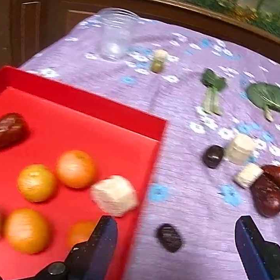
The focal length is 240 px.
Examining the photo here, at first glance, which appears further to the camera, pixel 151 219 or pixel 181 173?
pixel 181 173

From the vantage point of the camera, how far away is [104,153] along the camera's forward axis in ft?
0.859

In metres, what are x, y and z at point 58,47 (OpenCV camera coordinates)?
(-0.165, -0.182, 0.435)

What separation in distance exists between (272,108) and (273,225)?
27.6 centimetres

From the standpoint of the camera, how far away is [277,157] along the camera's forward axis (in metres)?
0.319

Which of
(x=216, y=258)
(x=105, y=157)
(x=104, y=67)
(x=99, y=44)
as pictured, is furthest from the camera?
(x=99, y=44)

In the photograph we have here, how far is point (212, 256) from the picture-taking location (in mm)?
196

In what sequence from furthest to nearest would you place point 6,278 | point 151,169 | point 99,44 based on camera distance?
point 99,44, point 151,169, point 6,278

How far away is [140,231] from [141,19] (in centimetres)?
62.3

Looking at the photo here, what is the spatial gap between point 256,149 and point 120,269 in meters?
0.262

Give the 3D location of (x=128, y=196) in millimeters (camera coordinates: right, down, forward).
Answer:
(-11, 47, 198)

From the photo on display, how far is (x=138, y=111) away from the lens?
27.7 cm

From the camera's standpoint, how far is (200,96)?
399 millimetres

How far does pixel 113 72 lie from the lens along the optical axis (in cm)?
40.2

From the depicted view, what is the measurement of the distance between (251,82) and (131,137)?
0.368m

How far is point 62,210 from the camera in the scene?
0.662ft

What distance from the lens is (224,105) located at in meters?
0.390

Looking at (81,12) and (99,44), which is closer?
(99,44)

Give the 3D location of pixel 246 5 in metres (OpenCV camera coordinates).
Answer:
(0.585, -0.804, 1.150)

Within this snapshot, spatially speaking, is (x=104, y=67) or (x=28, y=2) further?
(x=28, y=2)

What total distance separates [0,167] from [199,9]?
128.2 centimetres

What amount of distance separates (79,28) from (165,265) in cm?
55.3

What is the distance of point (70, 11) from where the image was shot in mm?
1253
